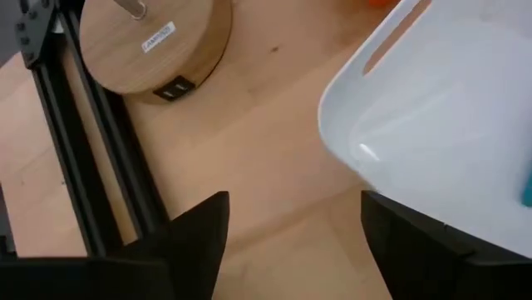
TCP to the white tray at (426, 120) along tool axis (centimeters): 7.0
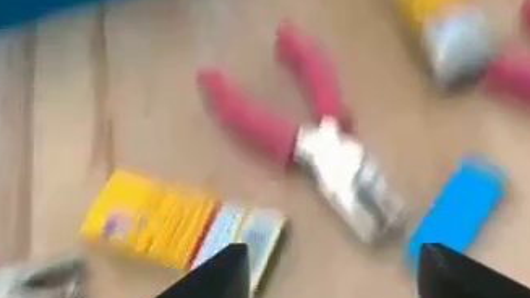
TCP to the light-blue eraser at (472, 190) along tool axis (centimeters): 11.8
